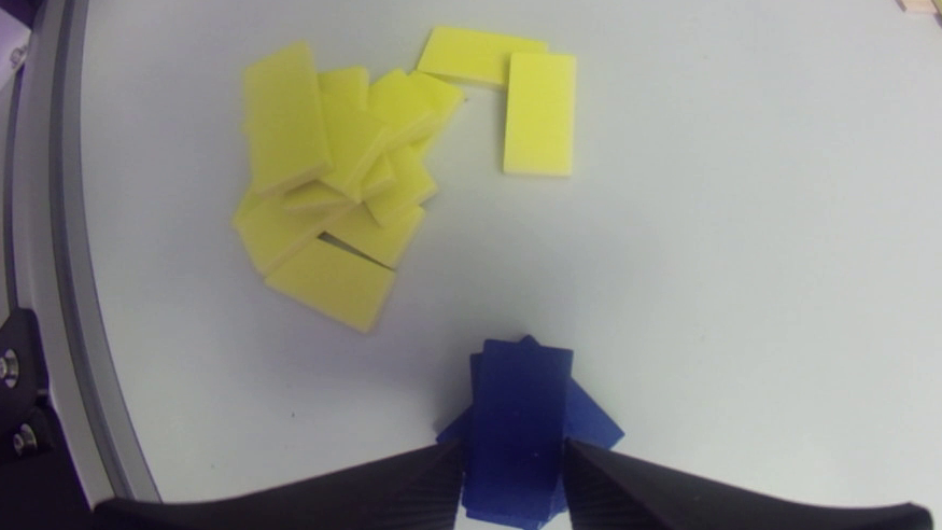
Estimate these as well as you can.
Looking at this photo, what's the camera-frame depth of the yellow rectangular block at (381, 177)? It's about 126 mm away.
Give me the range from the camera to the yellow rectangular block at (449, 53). Approximately 152 mm.
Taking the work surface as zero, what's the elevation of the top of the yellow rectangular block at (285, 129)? Its top is 46 mm up.
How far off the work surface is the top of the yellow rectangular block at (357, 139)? Its top is 40 mm up.
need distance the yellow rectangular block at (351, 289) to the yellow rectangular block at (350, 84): 62 mm
